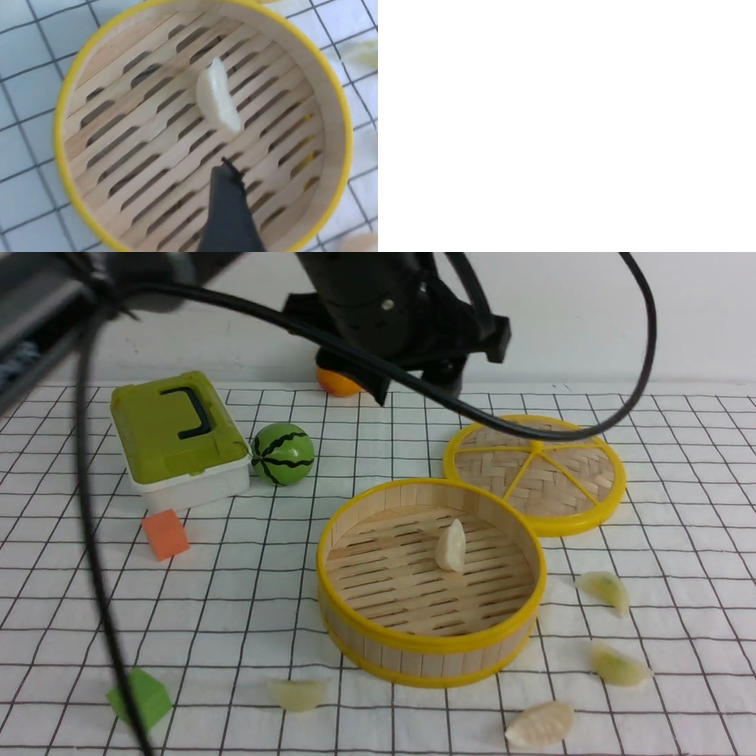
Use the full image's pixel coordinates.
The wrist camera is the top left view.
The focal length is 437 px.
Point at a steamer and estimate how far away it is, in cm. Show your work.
Position in the image: (60, 128)
Endpoints: (53, 124), (352, 124)
Size in pixels = 352 - 53 = 299 px
Physical size ≈ 22.2 cm
Distance from the camera = focal length × physical size / size in pixels = 437 × 22.2 / 299 = 32.4 cm
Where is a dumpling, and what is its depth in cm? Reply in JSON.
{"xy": [216, 102], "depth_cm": 32.9}
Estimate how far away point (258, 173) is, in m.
0.347
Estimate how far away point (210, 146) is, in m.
0.350
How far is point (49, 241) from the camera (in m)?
0.367
